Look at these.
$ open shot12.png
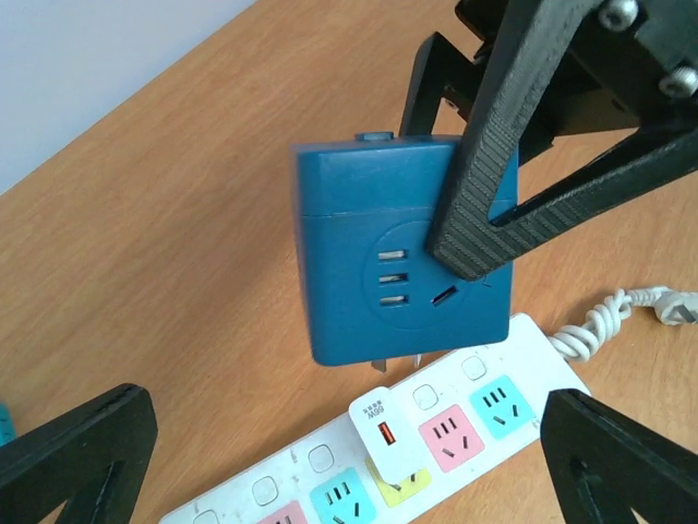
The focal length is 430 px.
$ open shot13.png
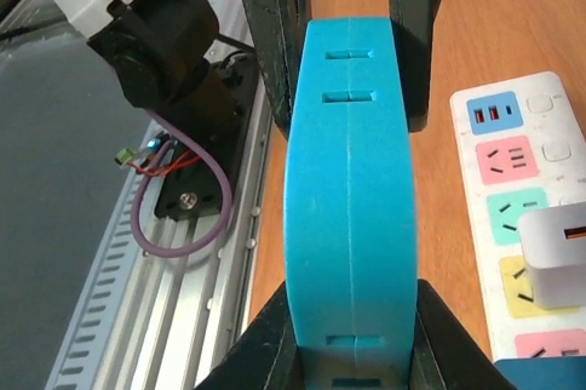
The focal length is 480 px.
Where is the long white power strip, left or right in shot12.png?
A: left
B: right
B
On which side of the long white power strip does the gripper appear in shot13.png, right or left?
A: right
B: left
B
